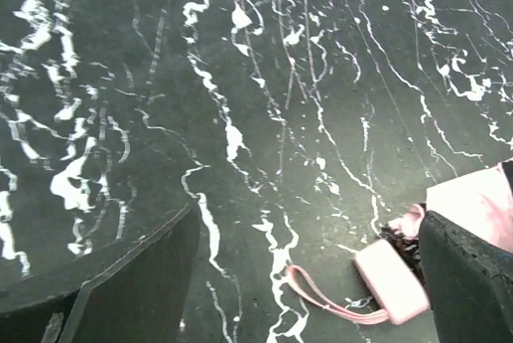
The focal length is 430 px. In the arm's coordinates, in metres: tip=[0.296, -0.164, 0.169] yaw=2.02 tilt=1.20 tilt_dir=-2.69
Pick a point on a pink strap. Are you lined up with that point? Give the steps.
Pink strap: at (379, 316)
Going straight down, the gripper lands at: (307, 264)
Offset right in the picture ≈ 0.047 m
Offset up in the picture ≈ -0.035 m
Picture right, in the arm's axes = (cos(yaw), sin(yaw)) = (cos(2.02), sin(2.02)) = (-0.434, 0.901)
Picture up, in the arm's axes = (-sin(yaw), cos(yaw)) = (-0.901, -0.434)
Move = offset right × picture right + offset up × picture up = 0.047 × (-0.434, 0.901) + (-0.035) × (-0.901, -0.434) = (0.011, 0.058) m
Target = tip + move = (0.296, -0.164) + (0.011, 0.058) = (0.307, -0.106) m
Length of the move = √(0.011² + 0.058²) = 0.059 m
Lined up (within 0.02 m)? 0.059 ≥ 0.02, so no
